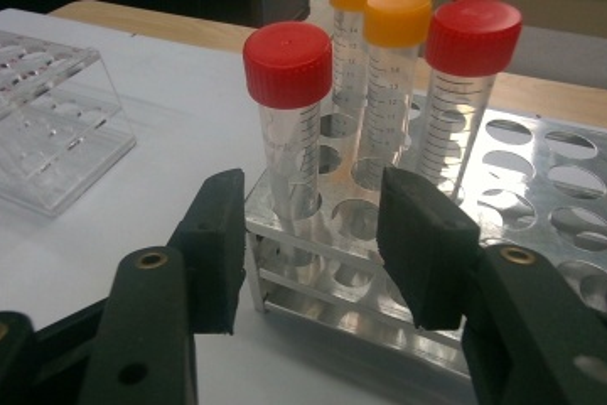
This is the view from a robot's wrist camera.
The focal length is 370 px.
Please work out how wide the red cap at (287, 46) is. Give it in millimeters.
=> 20
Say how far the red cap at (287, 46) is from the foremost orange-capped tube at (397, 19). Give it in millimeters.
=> 47
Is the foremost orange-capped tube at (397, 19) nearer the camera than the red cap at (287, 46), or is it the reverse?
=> red cap
